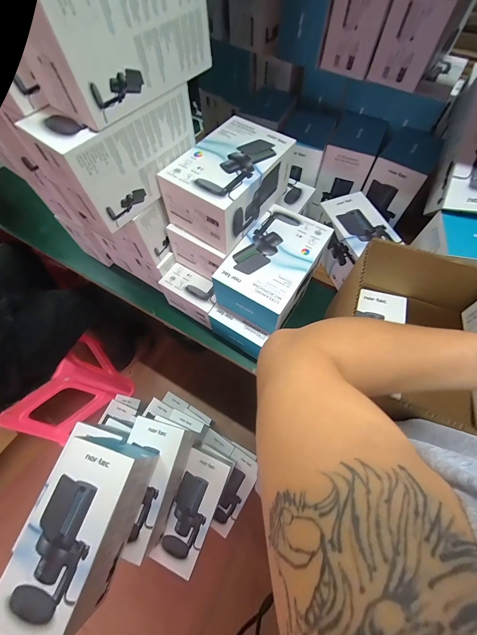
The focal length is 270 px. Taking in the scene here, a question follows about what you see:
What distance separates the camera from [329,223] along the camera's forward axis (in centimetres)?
62.8

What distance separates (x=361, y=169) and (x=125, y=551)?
93.7 cm

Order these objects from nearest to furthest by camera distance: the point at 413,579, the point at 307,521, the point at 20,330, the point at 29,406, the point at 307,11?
the point at 413,579, the point at 307,521, the point at 307,11, the point at 20,330, the point at 29,406

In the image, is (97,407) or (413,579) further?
(97,407)

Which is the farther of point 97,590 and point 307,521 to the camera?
point 97,590

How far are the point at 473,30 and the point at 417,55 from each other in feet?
2.524

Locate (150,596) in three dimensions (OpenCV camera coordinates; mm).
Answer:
(-325, 1021, 1050)

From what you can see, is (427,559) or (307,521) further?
(307,521)

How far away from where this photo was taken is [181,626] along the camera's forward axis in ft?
3.403

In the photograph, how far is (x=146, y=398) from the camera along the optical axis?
1299mm

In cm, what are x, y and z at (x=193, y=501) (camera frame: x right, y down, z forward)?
(-11.0, 44.2, 67.6)

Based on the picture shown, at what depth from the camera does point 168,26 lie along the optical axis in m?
0.330

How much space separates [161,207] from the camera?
1.727 ft

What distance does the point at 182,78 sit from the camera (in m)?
0.389

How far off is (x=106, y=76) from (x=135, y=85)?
0.044 metres

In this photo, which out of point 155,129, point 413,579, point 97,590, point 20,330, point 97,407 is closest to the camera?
point 413,579

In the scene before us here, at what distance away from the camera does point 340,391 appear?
201mm

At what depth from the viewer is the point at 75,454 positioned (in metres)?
0.448

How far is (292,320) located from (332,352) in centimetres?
49.5

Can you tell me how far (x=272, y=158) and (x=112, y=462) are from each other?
59.0 cm

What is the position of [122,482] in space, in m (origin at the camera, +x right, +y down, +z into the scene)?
(-0.182, 0.256, 0.436)

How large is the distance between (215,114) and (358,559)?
1.176 m

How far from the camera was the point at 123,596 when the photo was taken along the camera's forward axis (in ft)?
3.382
